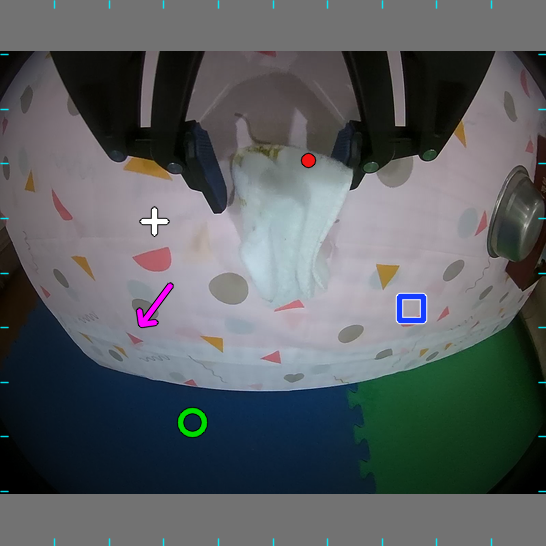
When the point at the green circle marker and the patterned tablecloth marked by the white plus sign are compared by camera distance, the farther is the point at the green circle marker.
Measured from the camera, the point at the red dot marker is 0.08 m away.
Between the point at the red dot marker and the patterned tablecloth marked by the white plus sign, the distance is 0.11 m.
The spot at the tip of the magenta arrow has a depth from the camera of 0.20 m.
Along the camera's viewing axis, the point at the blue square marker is 0.20 m out.
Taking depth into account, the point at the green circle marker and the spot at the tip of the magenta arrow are 0.21 m apart.
